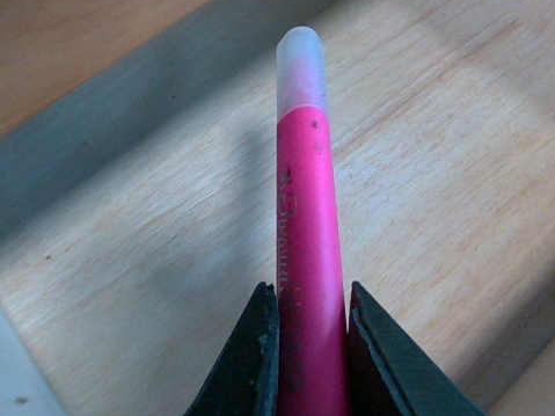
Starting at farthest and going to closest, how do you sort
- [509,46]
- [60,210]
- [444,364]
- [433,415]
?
[509,46] → [60,210] → [444,364] → [433,415]

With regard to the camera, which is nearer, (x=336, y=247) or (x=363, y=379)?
(x=363, y=379)

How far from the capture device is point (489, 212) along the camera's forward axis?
8.40 inches

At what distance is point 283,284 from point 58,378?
0.448 feet

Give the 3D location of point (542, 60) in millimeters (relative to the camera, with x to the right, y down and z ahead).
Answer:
(140, -78, 249)

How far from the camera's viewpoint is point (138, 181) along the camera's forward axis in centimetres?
22.6

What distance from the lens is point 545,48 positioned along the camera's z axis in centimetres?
25.3

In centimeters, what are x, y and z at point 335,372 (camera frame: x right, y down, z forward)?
(1.1, 3.1, 8.6)

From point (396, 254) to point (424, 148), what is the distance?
5.7cm

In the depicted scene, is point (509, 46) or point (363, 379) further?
point (509, 46)

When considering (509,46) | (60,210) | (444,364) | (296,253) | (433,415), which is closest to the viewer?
(433,415)

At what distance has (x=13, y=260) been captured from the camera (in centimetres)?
20.7

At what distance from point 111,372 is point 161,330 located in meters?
0.026

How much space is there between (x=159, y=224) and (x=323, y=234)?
127 millimetres

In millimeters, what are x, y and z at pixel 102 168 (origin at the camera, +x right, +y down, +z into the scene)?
(-88, -20, 229)

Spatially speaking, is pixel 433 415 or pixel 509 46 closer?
pixel 433 415

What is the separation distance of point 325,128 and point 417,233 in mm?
99

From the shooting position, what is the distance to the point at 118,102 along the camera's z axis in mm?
247

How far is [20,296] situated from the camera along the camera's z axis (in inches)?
7.87

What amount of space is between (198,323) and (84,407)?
5.6 cm

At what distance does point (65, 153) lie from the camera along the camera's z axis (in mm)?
232

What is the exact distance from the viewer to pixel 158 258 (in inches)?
8.18

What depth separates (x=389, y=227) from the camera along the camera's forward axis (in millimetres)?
211
